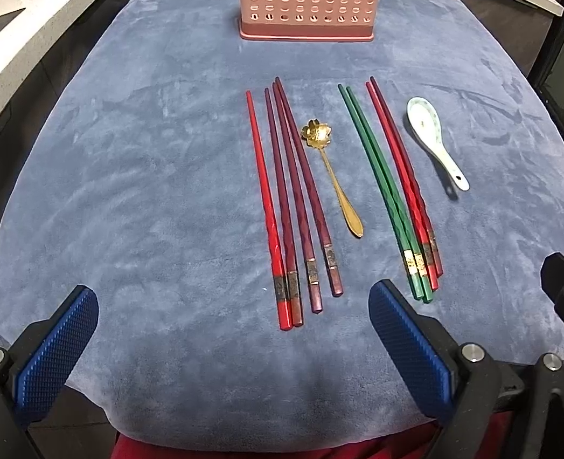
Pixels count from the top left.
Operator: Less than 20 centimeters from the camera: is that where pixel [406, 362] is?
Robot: yes
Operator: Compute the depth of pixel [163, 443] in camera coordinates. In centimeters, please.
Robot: 19.7 centimeters
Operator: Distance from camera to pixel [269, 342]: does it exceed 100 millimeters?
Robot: yes
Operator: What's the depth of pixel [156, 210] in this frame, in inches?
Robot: 10.3 inches
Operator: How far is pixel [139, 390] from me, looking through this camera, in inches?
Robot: 7.9 inches
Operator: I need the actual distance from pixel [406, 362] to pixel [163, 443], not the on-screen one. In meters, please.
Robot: 0.199 meters
